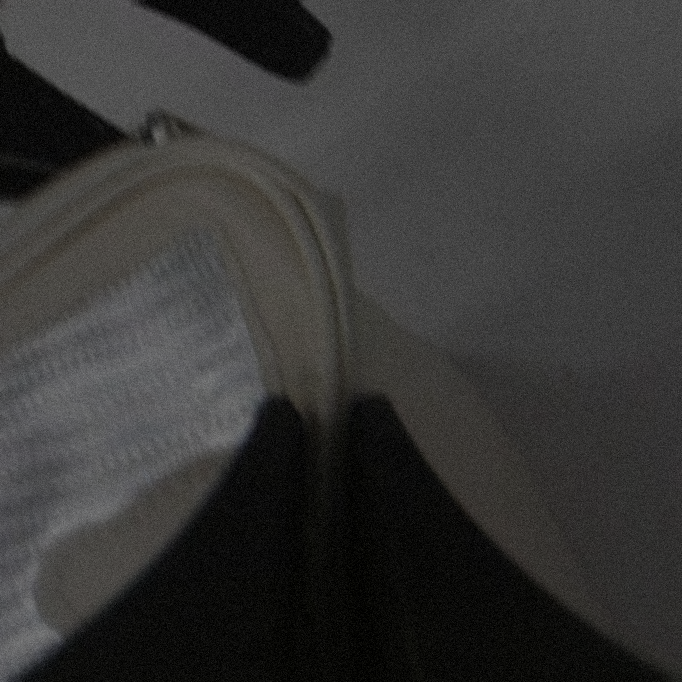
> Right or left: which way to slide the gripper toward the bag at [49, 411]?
left
